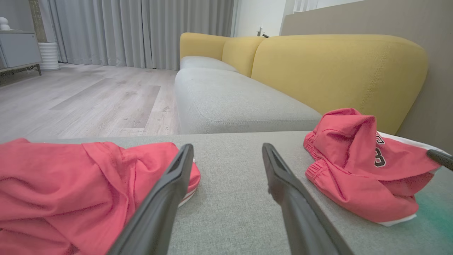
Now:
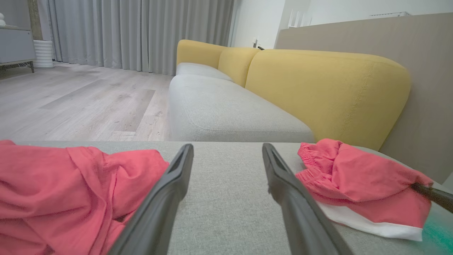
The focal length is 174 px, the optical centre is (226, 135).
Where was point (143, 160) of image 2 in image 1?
[161, 153]
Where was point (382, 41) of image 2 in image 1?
[395, 21]
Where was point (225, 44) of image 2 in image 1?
[228, 35]
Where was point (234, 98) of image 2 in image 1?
[242, 89]
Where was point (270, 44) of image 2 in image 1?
[275, 31]
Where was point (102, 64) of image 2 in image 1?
[106, 63]
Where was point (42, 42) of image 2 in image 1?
[46, 44]
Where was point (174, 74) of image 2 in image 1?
[178, 68]
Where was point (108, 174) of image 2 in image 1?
[127, 168]
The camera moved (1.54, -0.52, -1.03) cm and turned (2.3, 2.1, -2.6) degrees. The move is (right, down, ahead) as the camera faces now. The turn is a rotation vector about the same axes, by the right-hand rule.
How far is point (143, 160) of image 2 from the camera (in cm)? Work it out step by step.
In image 1: (161, 153)
Lens distortion: small
Without the rotation = (161, 153) rotated by (-2.3, -2.1, 2.6) degrees = (152, 157)
Disparity in x = 152 − 143 = 9 px, too small to triangulate
Depth by eye ≈ 21.4 cm
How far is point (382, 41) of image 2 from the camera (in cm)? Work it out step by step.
In image 1: (395, 21)
Lens distortion: too large to triangulate
Depth by eye ≈ 81.8 cm
